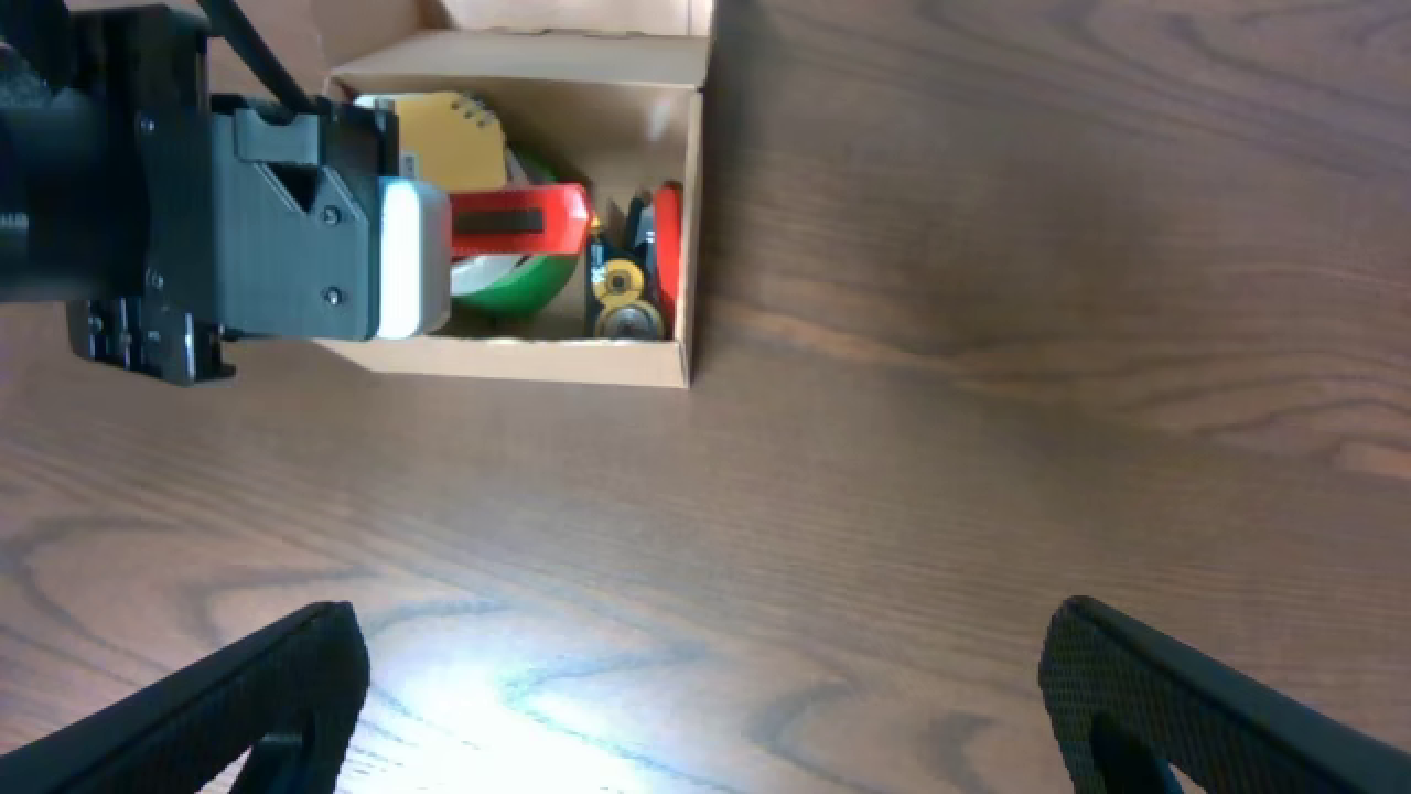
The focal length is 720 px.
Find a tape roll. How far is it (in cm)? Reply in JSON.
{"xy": [629, 320], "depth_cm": 40.2}
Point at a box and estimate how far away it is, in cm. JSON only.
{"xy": [585, 67], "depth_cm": 38.5}
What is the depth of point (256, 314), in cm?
18.8
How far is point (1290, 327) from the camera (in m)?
0.430
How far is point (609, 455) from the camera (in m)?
0.420
